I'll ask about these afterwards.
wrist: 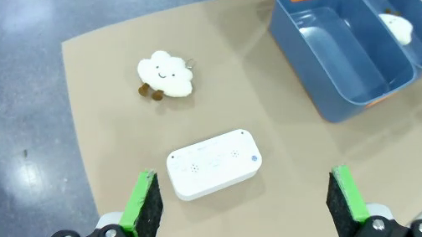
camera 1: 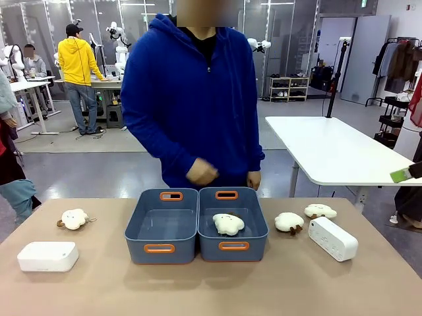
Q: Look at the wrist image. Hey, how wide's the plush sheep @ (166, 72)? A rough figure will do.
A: The plush sheep @ (166, 72): about 9 cm.
